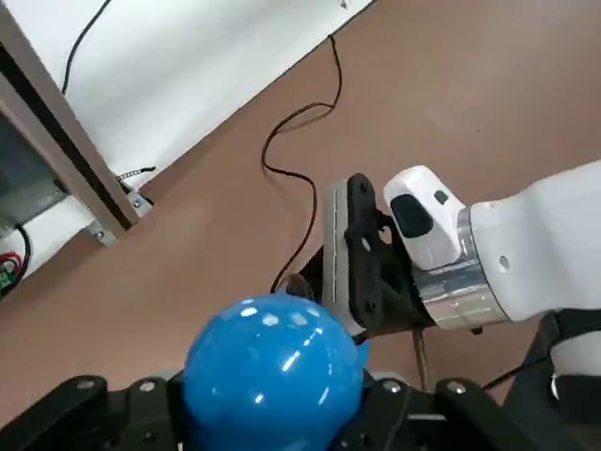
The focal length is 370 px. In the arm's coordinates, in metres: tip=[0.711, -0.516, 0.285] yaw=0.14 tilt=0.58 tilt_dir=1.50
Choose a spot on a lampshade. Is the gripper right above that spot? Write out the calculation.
Lampshade: pixel (273, 367)
Spot straight below the gripper: (282, 348)
Error right in the picture ≈ -0.006 m
Error up in the picture ≈ -0.012 m
Picture right, in the arm's axes = (cos(yaw), sin(yaw)) = (cos(0.14), sin(0.14)) = (0.990, 0.140)
Picture up, in the arm's axes = (-sin(yaw), cos(yaw)) = (-0.140, 0.990)
Move = error right * picture right + error up * picture up = -0.006 * (0.990, 0.140) + (-0.012) * (-0.140, 0.990) = (-0.004, -0.013) m
New position = tip + move = (0.711, -0.516) + (-0.004, -0.013) = (0.707, -0.529) m
Length of the move = sqrt((-0.004)^2 + (-0.013)^2) = 0.014 m
Lined up (within 0.02 m)? 0.014 < 0.02, so yes
